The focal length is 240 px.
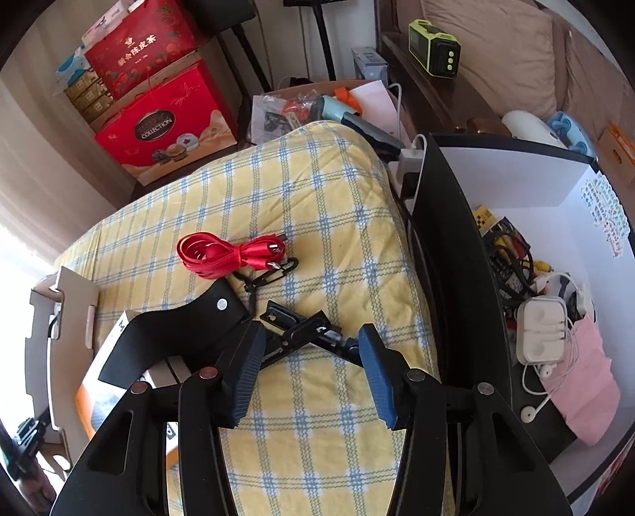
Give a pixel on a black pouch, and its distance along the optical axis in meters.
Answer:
(179,330), 0.152 meters

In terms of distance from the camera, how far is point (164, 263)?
0.674ft

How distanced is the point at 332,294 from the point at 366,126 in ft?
1.39

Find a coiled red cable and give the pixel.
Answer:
(226,254)

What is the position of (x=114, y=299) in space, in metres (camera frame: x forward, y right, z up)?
(0.204, -0.218, -0.041)

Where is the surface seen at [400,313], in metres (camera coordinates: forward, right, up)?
(0.149, 0.058, -0.033)

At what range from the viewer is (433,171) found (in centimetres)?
17.3

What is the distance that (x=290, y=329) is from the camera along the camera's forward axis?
0.15m

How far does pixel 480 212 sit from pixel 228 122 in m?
0.55

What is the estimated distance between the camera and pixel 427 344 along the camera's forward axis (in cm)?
13.8

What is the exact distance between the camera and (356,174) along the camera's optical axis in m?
0.20

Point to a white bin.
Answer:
(556,238)

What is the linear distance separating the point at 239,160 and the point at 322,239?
0.426ft

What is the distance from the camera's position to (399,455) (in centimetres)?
11.0

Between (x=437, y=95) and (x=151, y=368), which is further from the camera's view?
(x=437, y=95)

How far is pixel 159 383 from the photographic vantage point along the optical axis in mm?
113

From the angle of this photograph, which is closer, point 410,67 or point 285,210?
point 285,210

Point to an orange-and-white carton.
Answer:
[101,395]

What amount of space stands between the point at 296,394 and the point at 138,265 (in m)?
0.21

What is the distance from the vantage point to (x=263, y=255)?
15.7cm

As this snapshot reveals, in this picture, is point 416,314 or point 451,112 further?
point 451,112
